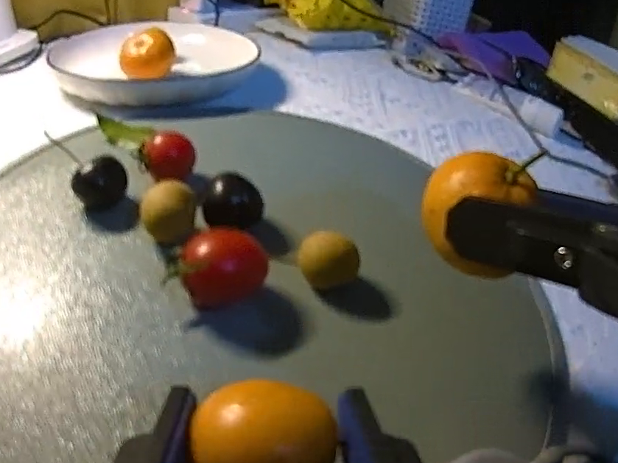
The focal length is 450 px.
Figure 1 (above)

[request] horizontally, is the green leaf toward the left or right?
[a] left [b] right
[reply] a
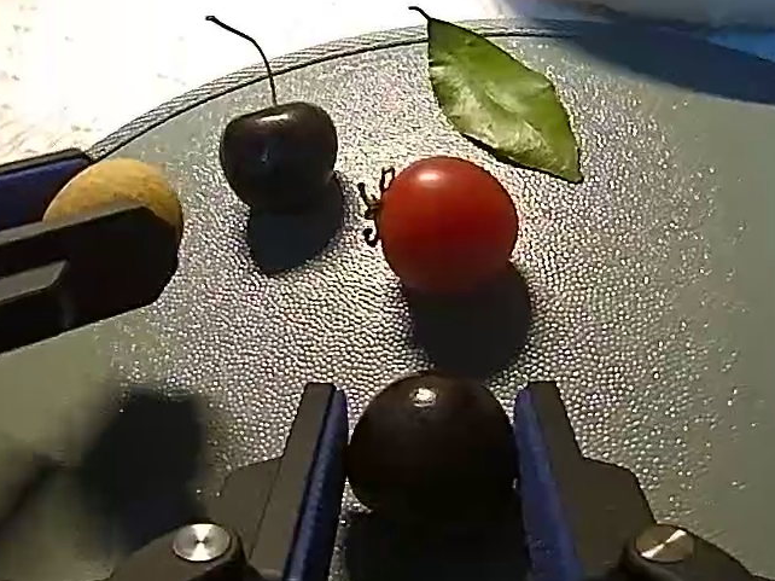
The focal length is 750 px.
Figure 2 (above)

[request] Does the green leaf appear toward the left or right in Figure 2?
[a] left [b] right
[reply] b
